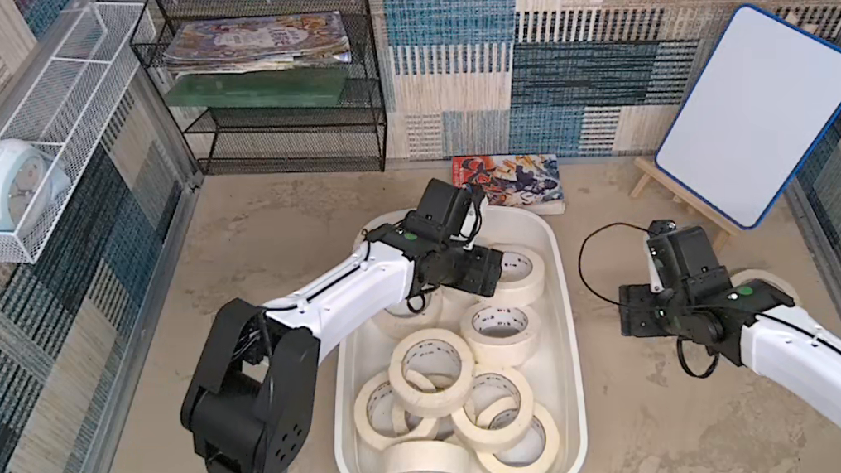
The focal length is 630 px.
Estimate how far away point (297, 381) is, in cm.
50.2
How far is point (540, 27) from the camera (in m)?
1.062
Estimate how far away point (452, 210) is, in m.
0.767
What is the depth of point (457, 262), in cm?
81.7
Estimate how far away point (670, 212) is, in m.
1.118
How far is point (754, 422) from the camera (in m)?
0.905
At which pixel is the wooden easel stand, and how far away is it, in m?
(649, 171), 1.116 m
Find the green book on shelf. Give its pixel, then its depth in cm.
(304, 85), 104.1 cm
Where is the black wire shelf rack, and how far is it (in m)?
(282, 73), 0.828 m
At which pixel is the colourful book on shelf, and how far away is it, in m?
(302, 37), 0.878 m
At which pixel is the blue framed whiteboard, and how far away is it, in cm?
(765, 88), 87.7 cm
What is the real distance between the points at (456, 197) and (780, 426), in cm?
58.0
